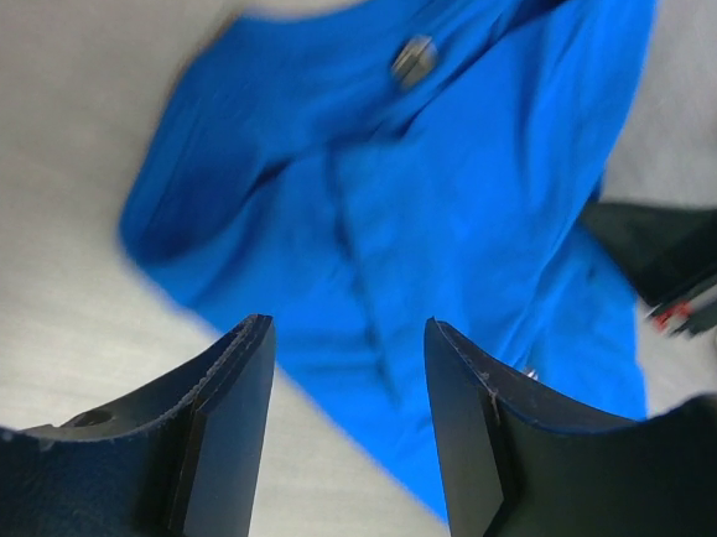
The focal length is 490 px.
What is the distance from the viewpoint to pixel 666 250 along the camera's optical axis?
0.277 meters

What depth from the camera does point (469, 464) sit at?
0.093 meters

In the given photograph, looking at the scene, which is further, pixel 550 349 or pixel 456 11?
pixel 550 349

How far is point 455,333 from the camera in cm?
12.5

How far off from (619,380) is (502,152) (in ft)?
0.973

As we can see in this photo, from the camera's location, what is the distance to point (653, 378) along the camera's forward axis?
1.748 ft

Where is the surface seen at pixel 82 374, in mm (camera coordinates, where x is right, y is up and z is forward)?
(-103, -39, 179)

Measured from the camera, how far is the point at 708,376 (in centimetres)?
65.8

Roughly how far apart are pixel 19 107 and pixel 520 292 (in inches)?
9.76

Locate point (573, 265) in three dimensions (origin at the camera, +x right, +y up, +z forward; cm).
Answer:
(14.4, 0.2, 32.3)

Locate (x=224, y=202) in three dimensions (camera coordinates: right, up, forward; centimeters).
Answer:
(-5.0, 2.5, 18.0)

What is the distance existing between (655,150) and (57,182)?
1.285ft

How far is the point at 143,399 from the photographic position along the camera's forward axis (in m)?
0.083

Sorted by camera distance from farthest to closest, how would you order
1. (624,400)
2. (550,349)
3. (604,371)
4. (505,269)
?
(624,400), (604,371), (550,349), (505,269)

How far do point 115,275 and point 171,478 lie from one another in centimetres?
12.7

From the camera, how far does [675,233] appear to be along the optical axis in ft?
0.896

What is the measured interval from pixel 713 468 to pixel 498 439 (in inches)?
1.64

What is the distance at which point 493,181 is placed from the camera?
0.257 meters

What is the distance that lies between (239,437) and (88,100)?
117mm

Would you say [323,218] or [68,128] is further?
[323,218]

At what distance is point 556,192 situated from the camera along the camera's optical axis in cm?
28.3

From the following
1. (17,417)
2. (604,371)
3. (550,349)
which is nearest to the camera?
(17,417)

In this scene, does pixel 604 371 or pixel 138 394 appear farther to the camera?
pixel 604 371
